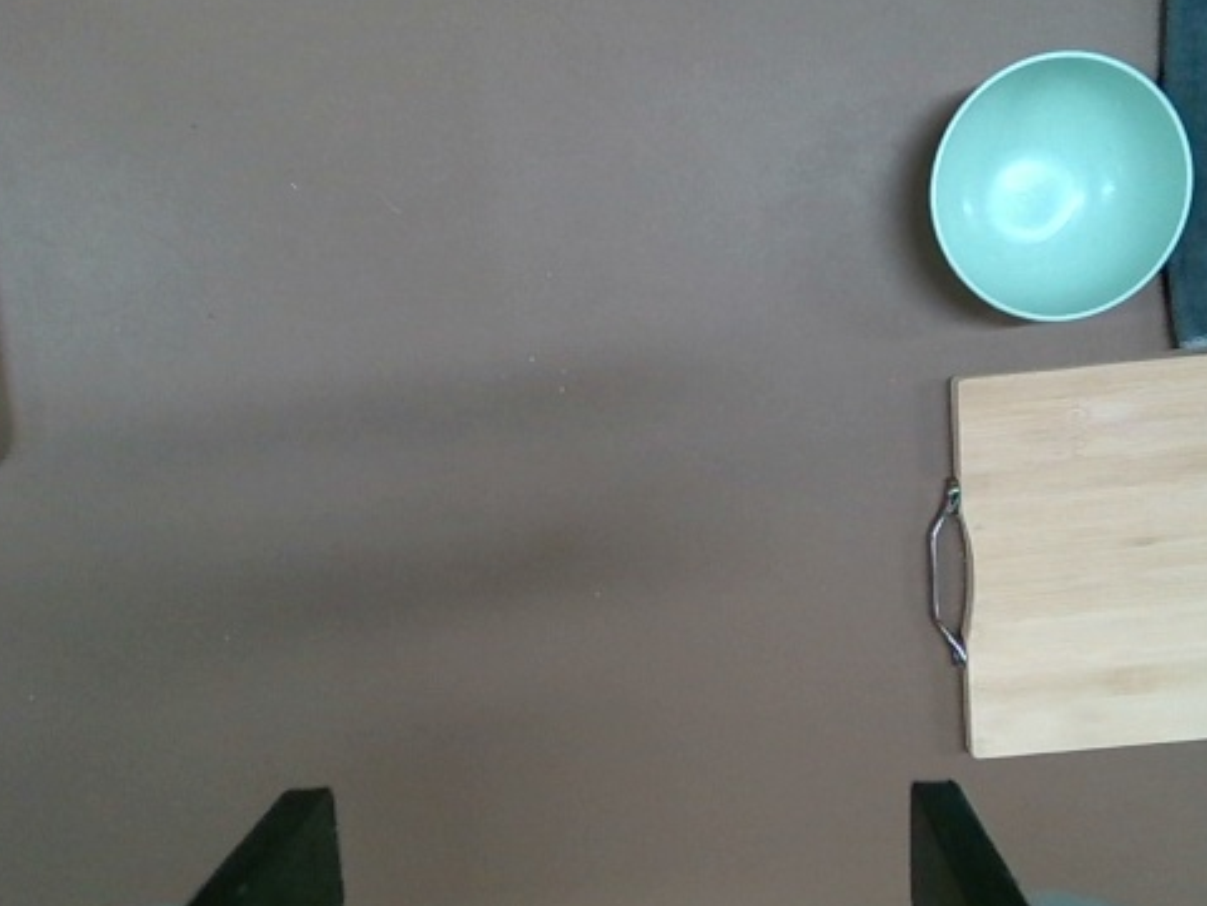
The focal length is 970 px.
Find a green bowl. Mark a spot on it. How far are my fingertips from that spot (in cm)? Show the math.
Where the fingertips would meet: at (626, 799), depth ~ 16.4 cm
Green bowl: at (1062, 176), depth ~ 52.8 cm
Ahead = object depth - fingertip depth = 52.8 - 16.4 = 36.4 cm
Right of the fingertips ~ 21.4 cm
Down from the fingertips ~ -20.6 cm
Total distance = sqrt(ahead**2 + right**2 + down**2) = sqrt(36.4**2 + 21.4**2 + (-20.6)**2) = 47.0 cm
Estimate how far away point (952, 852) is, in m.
0.12
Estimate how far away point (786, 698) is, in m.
0.60
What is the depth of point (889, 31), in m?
0.53
